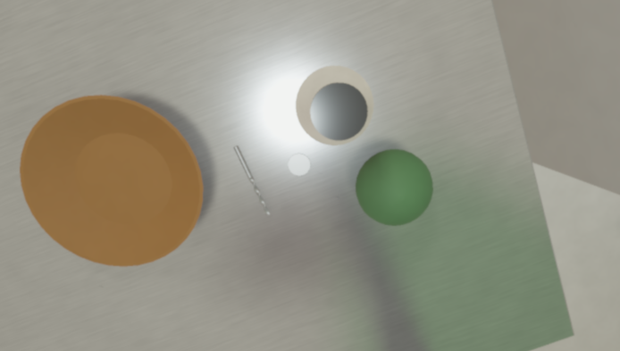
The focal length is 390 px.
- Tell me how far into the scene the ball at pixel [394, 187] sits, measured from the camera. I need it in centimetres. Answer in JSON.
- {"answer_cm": 30.7}
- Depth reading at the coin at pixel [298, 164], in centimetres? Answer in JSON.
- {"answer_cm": 36.8}
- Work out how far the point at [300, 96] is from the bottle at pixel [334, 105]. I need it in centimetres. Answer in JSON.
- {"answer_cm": 4.4}
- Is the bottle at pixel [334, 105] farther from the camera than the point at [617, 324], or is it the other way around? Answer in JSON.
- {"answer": "point at [617, 324]"}
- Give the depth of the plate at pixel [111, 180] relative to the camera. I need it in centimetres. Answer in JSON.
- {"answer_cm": 37.2}
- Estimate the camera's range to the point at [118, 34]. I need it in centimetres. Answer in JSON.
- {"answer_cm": 34.6}
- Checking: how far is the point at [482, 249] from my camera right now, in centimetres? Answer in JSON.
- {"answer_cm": 38.8}
